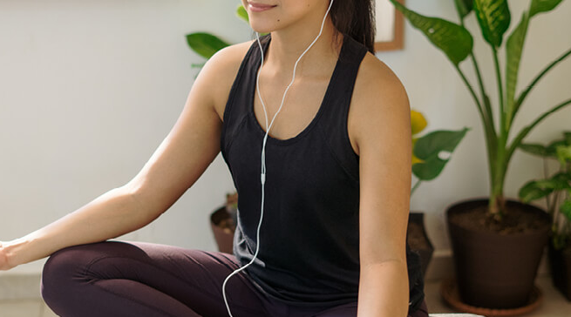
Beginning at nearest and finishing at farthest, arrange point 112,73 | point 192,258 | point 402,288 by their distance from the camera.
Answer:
point 402,288 → point 192,258 → point 112,73

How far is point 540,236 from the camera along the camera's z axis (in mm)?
2601

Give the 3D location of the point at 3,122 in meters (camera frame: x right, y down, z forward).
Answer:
(-0.79, -0.10, 2.67)

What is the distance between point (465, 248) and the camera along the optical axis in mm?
2661

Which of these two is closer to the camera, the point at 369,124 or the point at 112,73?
the point at 369,124

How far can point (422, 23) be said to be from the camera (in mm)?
2387

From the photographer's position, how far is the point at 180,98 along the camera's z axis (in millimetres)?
2690

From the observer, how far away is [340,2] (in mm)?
1738

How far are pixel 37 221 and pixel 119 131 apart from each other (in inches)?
14.3

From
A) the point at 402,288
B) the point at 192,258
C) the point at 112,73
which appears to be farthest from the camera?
the point at 112,73

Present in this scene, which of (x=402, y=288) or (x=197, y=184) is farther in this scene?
(x=197, y=184)

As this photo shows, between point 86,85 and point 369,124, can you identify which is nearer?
point 369,124

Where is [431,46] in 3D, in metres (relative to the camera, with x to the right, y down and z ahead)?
(0.41, -0.31, 2.71)

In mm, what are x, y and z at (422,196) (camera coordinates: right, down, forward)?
(402, 111, 2842)

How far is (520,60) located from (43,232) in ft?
4.53

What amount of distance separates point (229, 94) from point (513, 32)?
99 cm

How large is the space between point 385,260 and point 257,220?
310 millimetres

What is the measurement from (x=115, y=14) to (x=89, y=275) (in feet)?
3.58

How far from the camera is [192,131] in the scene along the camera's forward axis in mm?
1835

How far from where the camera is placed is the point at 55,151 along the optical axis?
271cm

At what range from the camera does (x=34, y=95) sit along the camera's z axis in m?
2.65

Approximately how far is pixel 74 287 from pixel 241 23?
1.16 m

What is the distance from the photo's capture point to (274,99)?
1.76 meters
